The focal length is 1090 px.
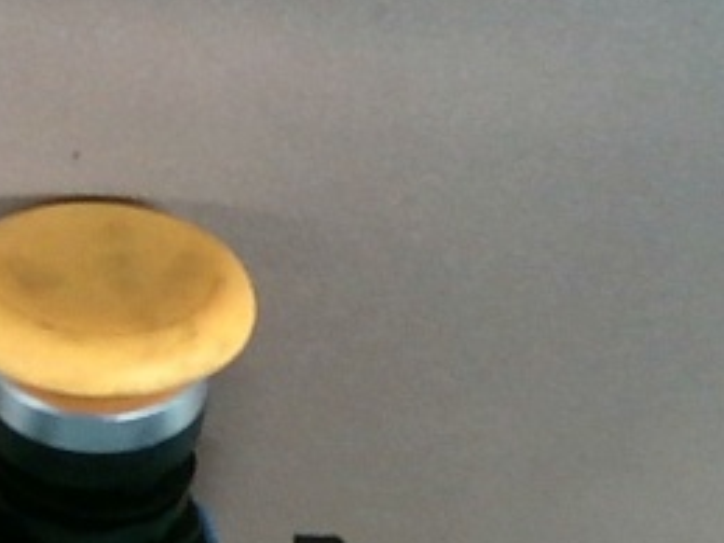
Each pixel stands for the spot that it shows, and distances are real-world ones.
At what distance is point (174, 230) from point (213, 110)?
0.67 inches

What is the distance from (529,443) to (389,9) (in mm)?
83

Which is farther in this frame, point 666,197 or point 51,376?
point 666,197

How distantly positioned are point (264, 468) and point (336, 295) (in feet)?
0.107

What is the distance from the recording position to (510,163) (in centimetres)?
16.4

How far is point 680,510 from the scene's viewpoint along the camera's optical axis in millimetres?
214

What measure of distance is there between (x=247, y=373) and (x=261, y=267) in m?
0.018

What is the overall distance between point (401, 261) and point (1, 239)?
0.061 m

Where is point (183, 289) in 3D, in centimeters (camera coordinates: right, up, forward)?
(-2.2, -0.2, 13.2)

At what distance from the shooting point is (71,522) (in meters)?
0.135

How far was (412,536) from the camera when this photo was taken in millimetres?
194

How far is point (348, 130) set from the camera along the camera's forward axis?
0.499 feet

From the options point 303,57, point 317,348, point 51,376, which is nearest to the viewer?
point 51,376

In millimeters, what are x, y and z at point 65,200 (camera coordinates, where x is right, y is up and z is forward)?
(-40, 10, 142)

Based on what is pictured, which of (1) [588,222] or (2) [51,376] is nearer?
(2) [51,376]

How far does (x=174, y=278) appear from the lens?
0.437 ft

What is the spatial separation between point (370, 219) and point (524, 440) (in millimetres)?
54

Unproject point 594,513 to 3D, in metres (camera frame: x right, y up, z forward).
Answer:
(0.040, -0.043, 0.206)

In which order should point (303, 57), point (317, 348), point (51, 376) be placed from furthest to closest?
point (317, 348) > point (303, 57) > point (51, 376)

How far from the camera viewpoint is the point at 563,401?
0.191 metres

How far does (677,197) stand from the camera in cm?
17.8

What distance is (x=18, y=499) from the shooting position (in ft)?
0.443
